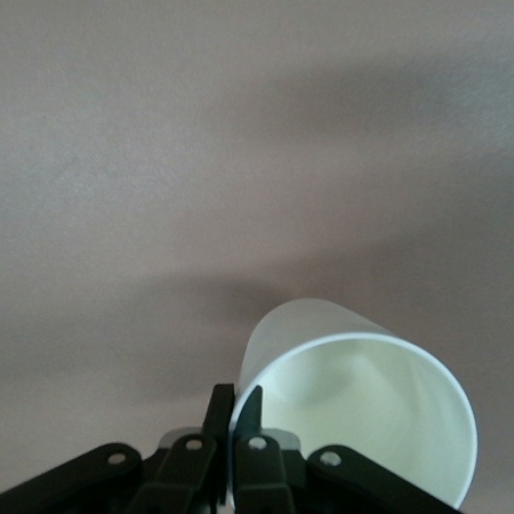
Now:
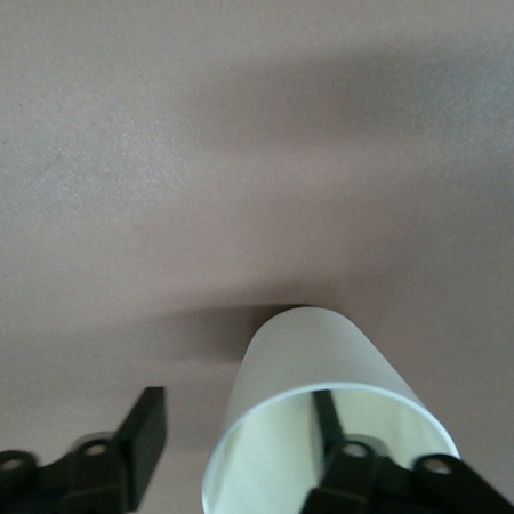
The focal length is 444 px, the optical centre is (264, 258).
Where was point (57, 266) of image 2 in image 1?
[74, 249]
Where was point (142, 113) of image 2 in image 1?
[142, 122]
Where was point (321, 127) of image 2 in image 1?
[288, 131]
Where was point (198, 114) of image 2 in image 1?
[188, 123]
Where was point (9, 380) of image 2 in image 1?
[34, 347]
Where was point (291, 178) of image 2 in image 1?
[265, 173]
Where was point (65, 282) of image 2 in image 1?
[81, 262]
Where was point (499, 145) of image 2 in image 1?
[435, 144]
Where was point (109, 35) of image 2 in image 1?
[115, 61]
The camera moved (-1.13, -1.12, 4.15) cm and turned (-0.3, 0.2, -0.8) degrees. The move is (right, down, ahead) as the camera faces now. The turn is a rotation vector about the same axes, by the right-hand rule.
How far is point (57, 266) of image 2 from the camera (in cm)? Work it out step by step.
In image 1: (74, 249)
Lens distortion: small
Corrected for the turn = (74, 249) rotated by (0.3, -0.2, 0.8) degrees = (72, 244)
Disparity in y = 244 − 266 = -22 px
Pixels from centre = 244 − 258 = -14 px
Depth = (focal length × move down − pixels from centre × move ahead) ÷ disparity = (444 × (-1.12) − (-14) × 4.15) ÷ (-22) = (-497.28 − (-58.1)) ÷ (-22) = -439.18 ÷ (-22) = 20.0 cm
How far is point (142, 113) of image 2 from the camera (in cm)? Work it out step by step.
In image 1: (142, 122)
Lens distortion: small
Corrected for the turn = (142, 122) rotated by (0.3, -0.2, 0.8) degrees = (142, 118)
Disparity in y = 118 − 113 = 5 px, too small to triangulate
Depth ≈ 18.0 cm
